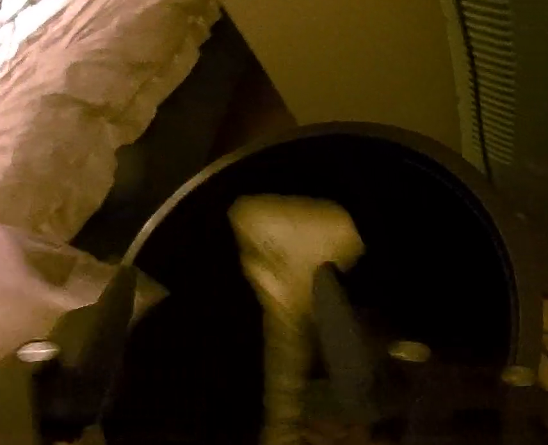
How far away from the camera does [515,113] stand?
0.316 metres

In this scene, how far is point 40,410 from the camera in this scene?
2.47 inches

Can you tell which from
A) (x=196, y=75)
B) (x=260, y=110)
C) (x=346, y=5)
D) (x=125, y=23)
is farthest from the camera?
(x=260, y=110)

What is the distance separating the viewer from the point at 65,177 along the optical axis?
22.34 inches

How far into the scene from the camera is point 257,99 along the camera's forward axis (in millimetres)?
1063

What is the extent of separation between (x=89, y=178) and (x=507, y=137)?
0.594 meters

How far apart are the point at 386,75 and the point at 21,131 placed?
59.8 centimetres

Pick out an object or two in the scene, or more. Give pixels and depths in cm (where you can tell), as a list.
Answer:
- pale crumpled wrapper (284,284)
- bin (460,163): 21.0 cm

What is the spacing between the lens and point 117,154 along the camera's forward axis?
644 mm

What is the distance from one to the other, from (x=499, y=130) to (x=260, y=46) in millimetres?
369

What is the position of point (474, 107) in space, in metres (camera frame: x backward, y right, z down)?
(-0.359, 0.210, -0.111)

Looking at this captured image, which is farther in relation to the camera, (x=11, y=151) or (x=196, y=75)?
(x=196, y=75)

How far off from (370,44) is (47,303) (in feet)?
1.603

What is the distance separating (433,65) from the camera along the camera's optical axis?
0.487 m

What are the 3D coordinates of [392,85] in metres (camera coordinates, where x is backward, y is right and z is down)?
(-0.547, 0.181, -0.198)

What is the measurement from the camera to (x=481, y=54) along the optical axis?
0.295m

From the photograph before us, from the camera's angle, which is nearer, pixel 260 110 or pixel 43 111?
pixel 43 111

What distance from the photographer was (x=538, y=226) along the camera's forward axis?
0.423 metres
